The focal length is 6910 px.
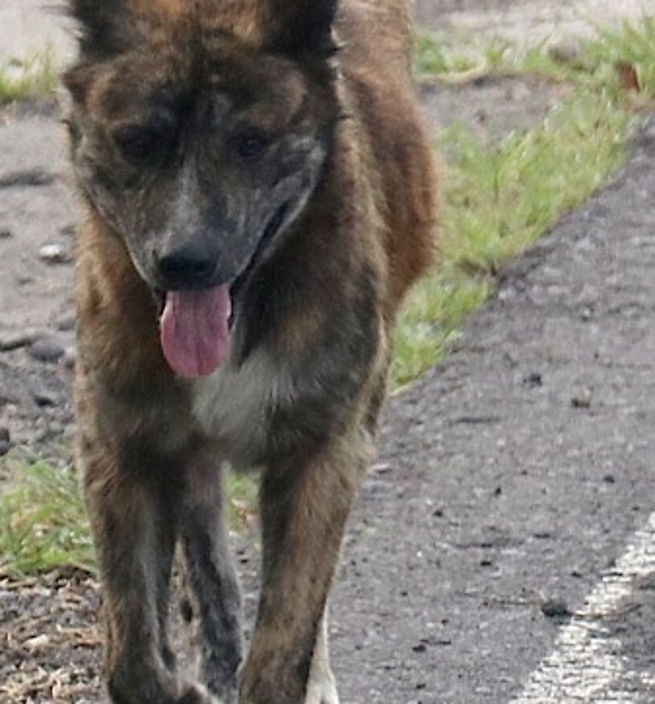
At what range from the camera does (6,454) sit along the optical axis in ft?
51.8

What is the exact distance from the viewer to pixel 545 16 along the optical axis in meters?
23.4

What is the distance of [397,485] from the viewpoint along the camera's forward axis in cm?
1503

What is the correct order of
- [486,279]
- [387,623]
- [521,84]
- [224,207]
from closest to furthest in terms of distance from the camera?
[224,207]
[387,623]
[486,279]
[521,84]

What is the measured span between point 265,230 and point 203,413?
0.35 metres

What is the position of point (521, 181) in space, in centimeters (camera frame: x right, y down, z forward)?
(54, -48, 1940)

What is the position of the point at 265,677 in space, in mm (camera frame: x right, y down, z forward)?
(-104, 543, 11515)

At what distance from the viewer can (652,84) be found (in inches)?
839

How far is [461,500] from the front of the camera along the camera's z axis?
14.8 meters

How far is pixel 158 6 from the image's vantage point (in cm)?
1177

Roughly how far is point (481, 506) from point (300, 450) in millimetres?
2854

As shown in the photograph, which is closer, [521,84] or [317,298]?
[317,298]

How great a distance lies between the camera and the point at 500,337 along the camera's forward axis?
17.1 meters

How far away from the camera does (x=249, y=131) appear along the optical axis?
1147 centimetres

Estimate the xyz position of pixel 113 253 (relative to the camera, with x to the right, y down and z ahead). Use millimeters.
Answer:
(-371, -170, 11985)

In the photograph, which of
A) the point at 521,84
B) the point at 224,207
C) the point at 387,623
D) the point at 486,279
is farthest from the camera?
the point at 521,84

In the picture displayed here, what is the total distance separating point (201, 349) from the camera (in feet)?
37.6

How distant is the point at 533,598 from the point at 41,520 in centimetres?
142

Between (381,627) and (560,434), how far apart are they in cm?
227

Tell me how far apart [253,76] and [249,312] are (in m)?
0.52

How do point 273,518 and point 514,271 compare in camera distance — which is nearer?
point 273,518

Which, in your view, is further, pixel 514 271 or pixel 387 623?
pixel 514 271

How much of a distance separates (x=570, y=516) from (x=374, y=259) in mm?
2314
